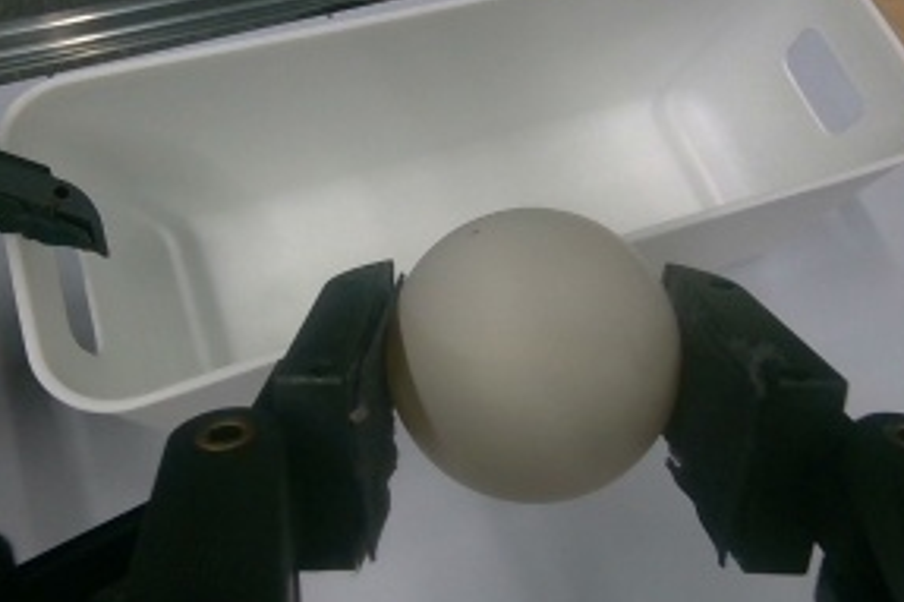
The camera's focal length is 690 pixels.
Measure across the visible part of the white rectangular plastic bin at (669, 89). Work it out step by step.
True span ≈ 27.5 cm
Edge pixels: (12, 276), (902, 54)
Span in pixels = sqrt((902 - 12)^2 + (276 - 54)^2) = 917 px
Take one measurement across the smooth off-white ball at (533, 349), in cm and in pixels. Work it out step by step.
True span ≈ 4.0 cm
Edge pixels: (533, 209), (533, 499)
Span in pixels = 499 - 209 = 290 px
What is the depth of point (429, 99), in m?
0.26
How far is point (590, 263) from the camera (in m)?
0.09
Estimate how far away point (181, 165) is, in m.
0.24
